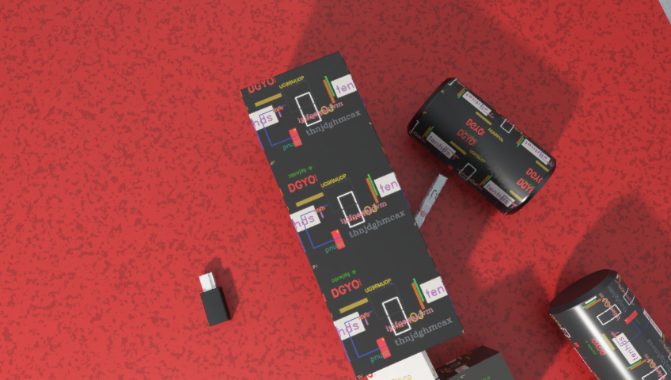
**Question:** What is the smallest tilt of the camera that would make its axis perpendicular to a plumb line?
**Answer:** 80°

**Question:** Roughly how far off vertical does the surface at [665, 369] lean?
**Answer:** 79°

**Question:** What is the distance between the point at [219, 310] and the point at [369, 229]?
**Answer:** 182 mm

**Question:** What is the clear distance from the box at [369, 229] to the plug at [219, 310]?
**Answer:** 86 mm

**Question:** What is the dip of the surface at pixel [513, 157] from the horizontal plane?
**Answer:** 0°

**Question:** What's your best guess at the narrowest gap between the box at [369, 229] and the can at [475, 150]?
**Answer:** 43 mm

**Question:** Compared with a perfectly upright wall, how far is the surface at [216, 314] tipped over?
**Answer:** 90°

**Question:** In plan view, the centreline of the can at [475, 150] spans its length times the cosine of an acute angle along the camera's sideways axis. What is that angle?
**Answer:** 41°

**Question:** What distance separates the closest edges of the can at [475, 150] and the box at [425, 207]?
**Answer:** 8 mm

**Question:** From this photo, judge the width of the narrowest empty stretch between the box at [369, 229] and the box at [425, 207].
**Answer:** 9 mm

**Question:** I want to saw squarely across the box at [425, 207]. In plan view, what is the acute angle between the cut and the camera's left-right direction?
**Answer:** 31°

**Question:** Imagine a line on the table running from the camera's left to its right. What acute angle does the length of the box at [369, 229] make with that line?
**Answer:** 67°

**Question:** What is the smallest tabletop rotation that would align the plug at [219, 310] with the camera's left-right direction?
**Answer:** 71°

